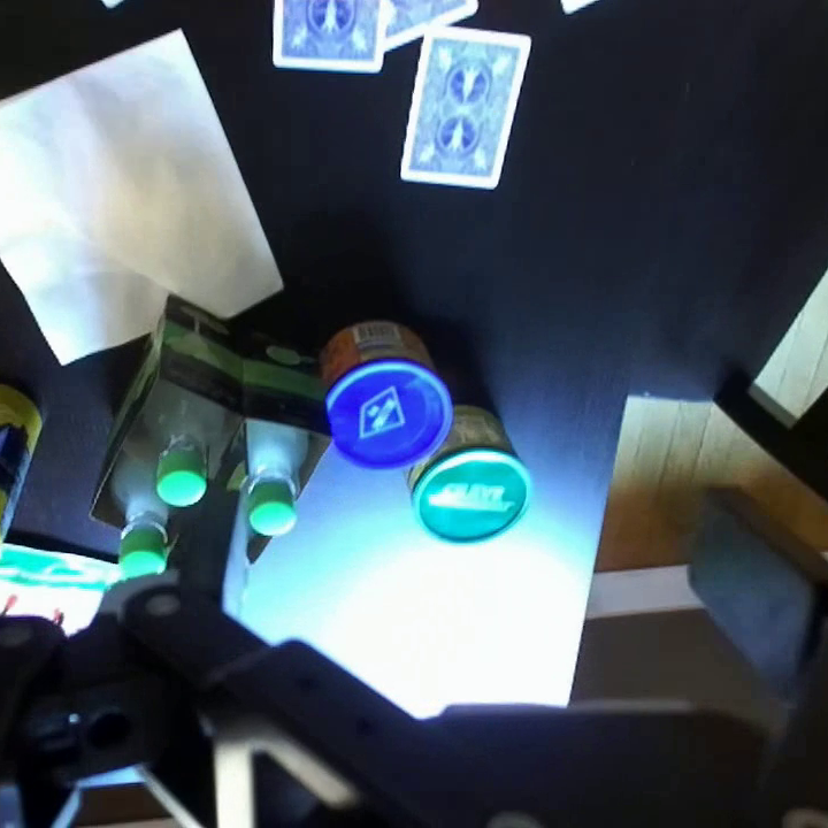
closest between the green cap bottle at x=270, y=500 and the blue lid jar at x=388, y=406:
the green cap bottle
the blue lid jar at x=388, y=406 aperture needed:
7.8 cm
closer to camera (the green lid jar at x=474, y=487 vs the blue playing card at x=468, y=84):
the blue playing card
